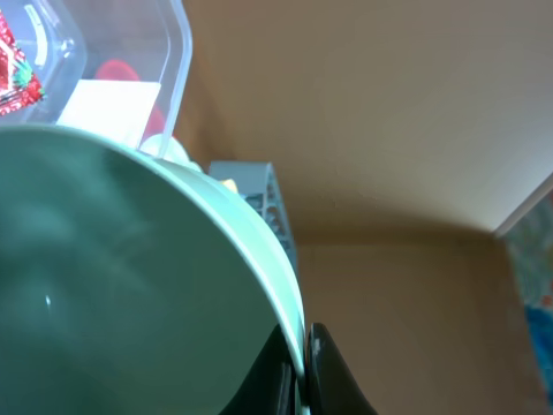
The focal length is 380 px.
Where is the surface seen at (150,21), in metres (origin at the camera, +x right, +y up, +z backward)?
(-0.092, 0.136, -0.279)

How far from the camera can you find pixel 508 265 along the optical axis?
105.5 cm

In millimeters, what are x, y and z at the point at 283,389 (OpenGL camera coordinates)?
(1, -31, -63)

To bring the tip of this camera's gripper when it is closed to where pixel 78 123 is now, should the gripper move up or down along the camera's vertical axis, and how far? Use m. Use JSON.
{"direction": "up", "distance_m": 0.089}

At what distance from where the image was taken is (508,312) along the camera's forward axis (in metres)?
1.000

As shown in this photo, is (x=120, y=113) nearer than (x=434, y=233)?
Yes

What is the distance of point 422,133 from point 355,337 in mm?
572

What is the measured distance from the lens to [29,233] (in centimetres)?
11.7

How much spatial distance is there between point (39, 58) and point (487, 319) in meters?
1.126

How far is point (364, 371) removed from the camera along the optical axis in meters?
0.955

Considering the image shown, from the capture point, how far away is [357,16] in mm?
528

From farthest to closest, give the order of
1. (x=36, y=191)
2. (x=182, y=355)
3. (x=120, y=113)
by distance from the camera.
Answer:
(x=120, y=113) → (x=182, y=355) → (x=36, y=191)

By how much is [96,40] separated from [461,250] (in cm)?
108.4

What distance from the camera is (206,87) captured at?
0.622m

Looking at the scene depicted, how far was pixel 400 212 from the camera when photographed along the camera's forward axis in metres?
0.982

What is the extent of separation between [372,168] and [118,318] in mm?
764

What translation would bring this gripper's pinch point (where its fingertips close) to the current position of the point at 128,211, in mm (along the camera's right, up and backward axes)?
(-52, 33, -25)

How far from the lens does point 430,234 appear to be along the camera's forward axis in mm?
1077

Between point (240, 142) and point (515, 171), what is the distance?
61.7 cm

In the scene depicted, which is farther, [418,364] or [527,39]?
[418,364]

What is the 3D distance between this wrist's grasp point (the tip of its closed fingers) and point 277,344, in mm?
18

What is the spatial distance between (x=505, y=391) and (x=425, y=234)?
0.454 meters

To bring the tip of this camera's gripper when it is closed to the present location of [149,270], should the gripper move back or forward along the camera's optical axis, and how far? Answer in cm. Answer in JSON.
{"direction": "forward", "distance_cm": 3.5}

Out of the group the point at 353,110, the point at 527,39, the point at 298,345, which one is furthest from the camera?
the point at 353,110

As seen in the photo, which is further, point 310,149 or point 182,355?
point 310,149

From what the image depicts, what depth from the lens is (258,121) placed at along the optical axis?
737mm

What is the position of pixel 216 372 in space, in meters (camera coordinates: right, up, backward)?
(-0.021, -0.057, -0.131)
